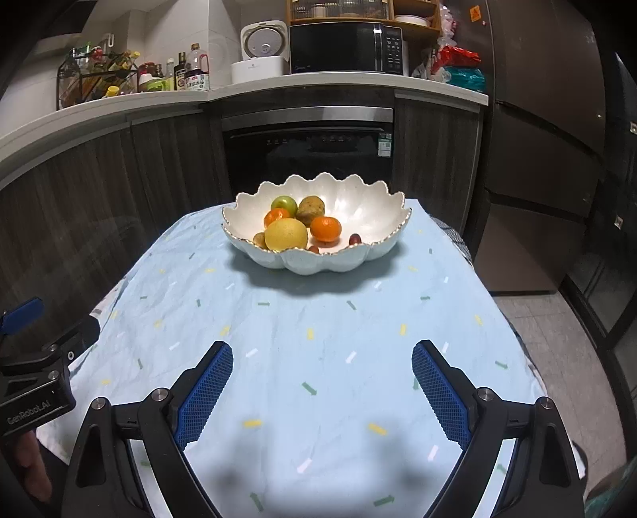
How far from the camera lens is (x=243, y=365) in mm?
216

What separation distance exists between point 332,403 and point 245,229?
29.8cm

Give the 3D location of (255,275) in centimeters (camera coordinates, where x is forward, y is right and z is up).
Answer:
(33.2, -9.1, -0.2)

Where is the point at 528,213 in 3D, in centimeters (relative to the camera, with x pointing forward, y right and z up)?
(66.6, 78.8, 22.9)

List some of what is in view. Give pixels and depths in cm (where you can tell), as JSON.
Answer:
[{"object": "white scalloped bowl", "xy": [358, 207], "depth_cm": 45.1}, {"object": "green apple", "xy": [284, 204], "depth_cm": 41.0}, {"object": "oven", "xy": [307, 155], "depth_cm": 77.1}, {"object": "yellow citrus", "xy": [285, 235], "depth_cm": 31.8}, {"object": "rice cooker", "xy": [261, 49]}, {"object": "fridge", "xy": [557, 138]}]

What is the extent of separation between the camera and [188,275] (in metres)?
0.33

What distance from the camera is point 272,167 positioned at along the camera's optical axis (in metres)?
0.80

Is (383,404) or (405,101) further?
(405,101)

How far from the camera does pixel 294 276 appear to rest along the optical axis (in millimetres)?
327

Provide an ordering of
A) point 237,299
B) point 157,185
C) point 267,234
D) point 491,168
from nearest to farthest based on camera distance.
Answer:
point 237,299
point 267,234
point 157,185
point 491,168

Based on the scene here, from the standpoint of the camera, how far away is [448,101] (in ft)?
1.93

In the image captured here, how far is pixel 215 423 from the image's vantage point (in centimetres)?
16.4

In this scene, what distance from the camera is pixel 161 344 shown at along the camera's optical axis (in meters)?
0.23

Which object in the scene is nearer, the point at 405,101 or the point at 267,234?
the point at 267,234

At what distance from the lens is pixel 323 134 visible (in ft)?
2.37

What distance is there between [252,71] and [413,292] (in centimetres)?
107.3

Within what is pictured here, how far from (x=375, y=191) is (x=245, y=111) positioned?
593mm

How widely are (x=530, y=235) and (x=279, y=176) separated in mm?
1022
